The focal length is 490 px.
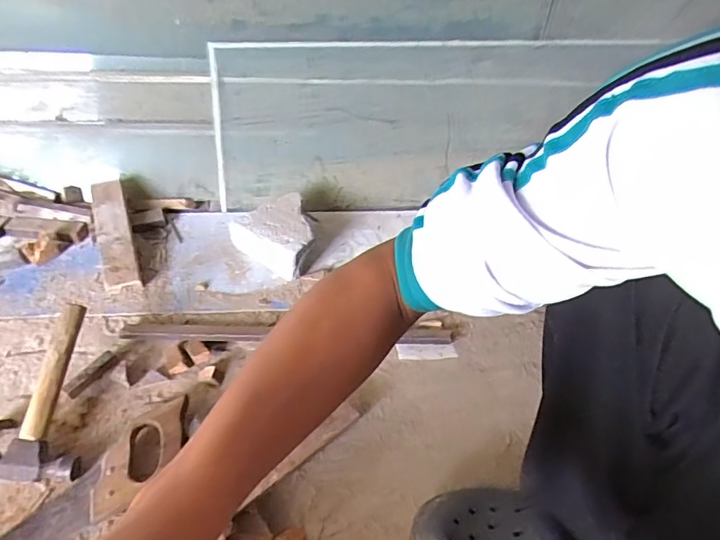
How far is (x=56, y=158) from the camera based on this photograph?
855mm

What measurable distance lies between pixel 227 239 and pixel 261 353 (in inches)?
23.32

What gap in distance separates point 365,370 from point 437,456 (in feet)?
1.17

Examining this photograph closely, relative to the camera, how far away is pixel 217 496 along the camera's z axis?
24.0cm

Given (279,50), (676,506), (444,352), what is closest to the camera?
(676,506)

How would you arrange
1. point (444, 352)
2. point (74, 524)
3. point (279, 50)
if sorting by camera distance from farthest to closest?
point (279, 50), point (444, 352), point (74, 524)

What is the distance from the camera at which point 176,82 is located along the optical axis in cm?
86.5

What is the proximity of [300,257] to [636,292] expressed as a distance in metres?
0.58

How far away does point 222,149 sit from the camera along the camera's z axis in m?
0.88

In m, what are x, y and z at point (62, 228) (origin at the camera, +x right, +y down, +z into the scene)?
(-0.499, -0.069, 0.818)

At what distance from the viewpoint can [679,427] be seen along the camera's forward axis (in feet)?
0.90

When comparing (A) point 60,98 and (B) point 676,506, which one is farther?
(A) point 60,98

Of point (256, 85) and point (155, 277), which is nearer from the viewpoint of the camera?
point (155, 277)

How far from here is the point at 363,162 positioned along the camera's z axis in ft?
3.08

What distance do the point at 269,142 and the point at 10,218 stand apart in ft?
1.48

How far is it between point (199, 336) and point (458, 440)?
39.7 centimetres

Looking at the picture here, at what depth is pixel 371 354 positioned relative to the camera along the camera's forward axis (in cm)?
35.7

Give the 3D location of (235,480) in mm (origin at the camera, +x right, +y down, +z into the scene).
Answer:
(-64, 107, 249)

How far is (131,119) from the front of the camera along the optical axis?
34.52 inches

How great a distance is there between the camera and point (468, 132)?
0.97 meters

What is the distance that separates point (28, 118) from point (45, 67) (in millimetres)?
113

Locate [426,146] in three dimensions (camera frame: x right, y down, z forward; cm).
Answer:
(13.2, -24.7, 97.2)
